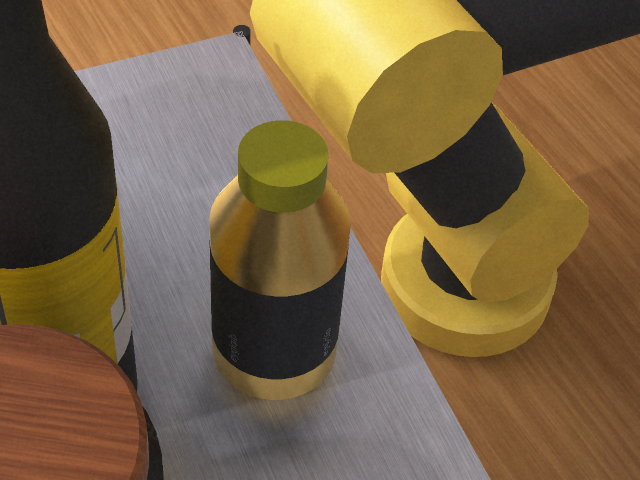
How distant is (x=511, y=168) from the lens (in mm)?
764

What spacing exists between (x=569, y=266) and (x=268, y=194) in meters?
0.546

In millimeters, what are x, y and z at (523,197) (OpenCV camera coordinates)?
(123, -26, 775)

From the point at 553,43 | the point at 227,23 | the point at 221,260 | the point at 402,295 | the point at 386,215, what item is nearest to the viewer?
the point at 221,260

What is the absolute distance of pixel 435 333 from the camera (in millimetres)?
857

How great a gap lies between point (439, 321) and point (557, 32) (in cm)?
23.8

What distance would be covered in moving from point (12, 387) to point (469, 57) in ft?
1.104

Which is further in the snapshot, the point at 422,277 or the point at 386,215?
the point at 386,215

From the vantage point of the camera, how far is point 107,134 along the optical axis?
39.0cm

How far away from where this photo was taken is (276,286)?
0.440 m

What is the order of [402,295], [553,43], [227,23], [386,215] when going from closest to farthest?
[553,43] → [402,295] → [386,215] → [227,23]

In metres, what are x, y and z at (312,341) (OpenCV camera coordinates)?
(-0.003, 0.038, 0.473)

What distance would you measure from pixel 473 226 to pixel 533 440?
6.11 inches

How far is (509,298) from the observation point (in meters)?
0.862

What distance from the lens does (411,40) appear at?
59.4cm

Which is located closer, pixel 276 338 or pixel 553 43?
pixel 276 338

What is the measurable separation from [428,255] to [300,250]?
434 mm

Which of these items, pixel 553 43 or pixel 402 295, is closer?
pixel 553 43

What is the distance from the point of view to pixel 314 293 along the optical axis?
0.449m

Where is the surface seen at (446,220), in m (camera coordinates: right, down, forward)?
(0.078, -0.012, 0.783)

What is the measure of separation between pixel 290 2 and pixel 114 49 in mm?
437

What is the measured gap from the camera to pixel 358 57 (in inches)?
23.74

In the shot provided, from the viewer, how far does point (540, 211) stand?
0.773m
